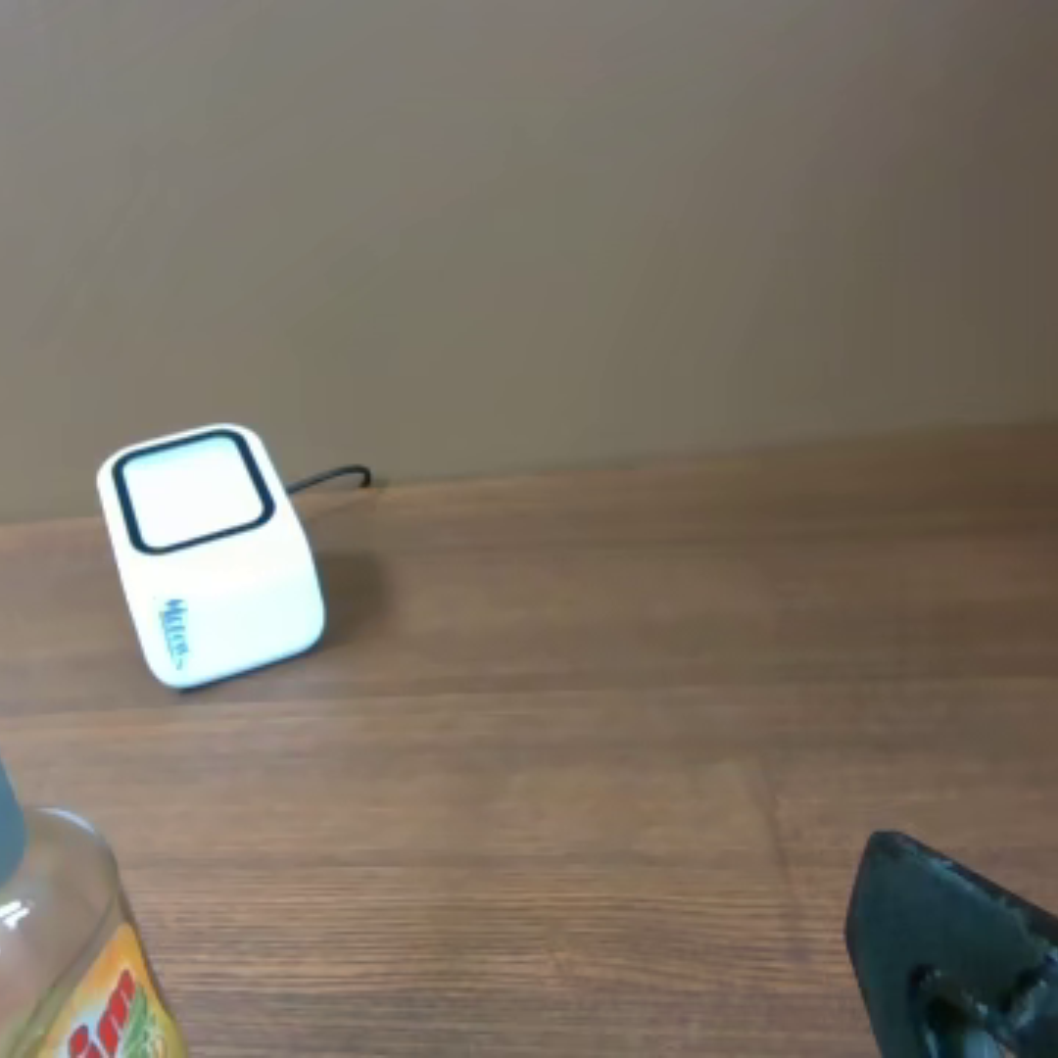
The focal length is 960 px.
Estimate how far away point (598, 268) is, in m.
0.56
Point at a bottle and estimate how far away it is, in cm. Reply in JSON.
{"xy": [36, 985], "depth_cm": 16.9}
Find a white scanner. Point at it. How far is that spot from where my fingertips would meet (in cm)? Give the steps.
Where the fingertips would meet: pixel (388, 876), depth ≈ 9.5 cm
White scanner: pixel (213, 556), depth ≈ 45.1 cm
Ahead = object depth - fingertip depth = 45.1 - 9.5 = 35.6 cm
Right of the fingertips ≈ -8.3 cm
Down from the fingertips ≈ -2.1 cm
Total distance = √(ahead² + right² + down²) = √(35.6² + (-8.3)² + (-2.1)²) = 36.6 cm
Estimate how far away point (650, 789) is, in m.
0.35
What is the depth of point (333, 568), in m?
0.55
